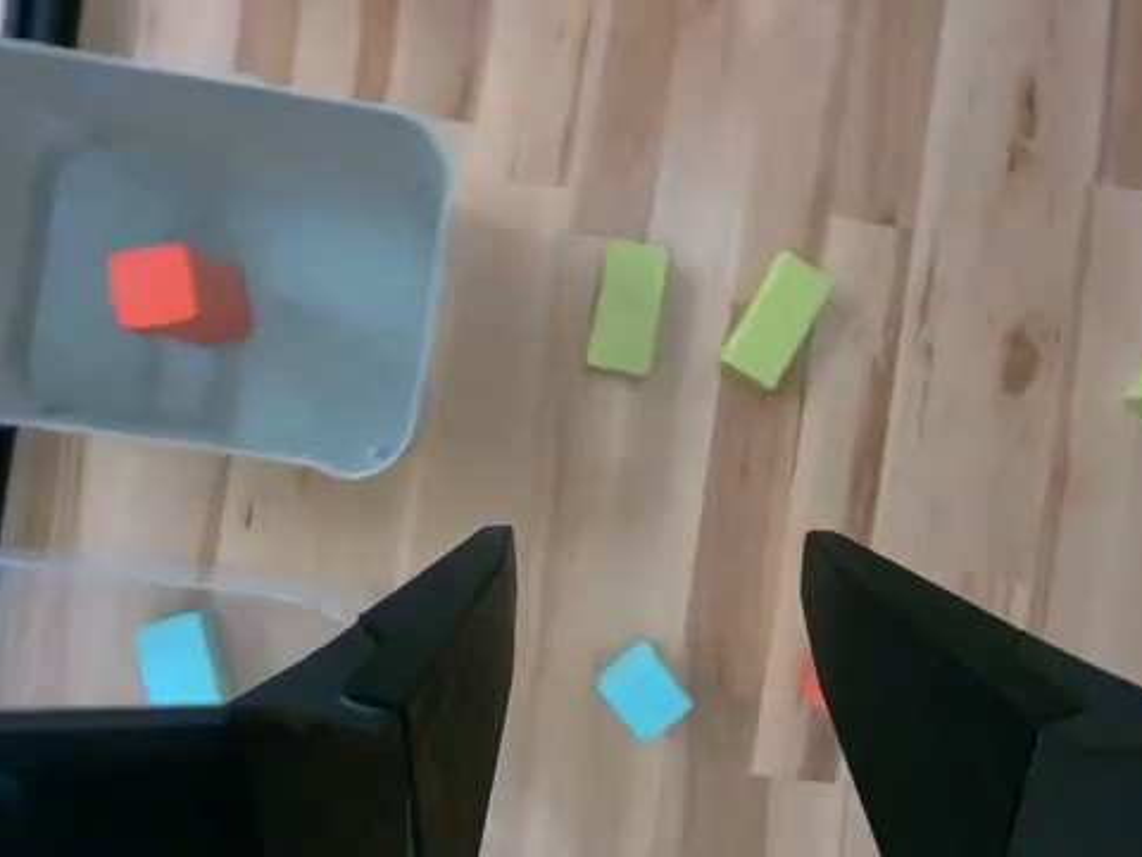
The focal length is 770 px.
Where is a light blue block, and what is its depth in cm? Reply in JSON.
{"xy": [174, 641], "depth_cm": 33.0}
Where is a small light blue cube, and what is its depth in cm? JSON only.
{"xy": [641, 691], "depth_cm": 33.9}
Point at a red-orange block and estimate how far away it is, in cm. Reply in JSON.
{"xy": [174, 289], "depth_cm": 29.0}
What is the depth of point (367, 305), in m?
0.353
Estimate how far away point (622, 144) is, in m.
0.367
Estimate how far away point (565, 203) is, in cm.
36.5
